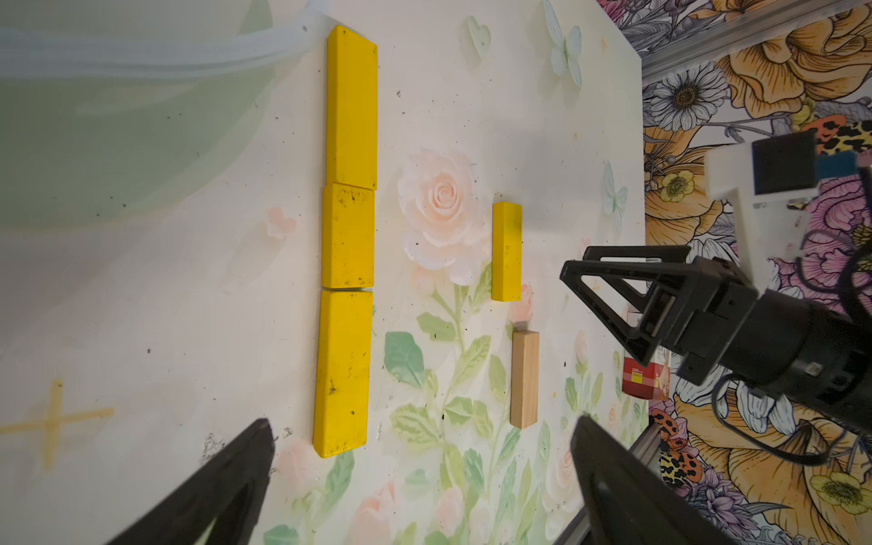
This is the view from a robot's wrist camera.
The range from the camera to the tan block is 30.4 centimeters.
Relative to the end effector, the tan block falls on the right.
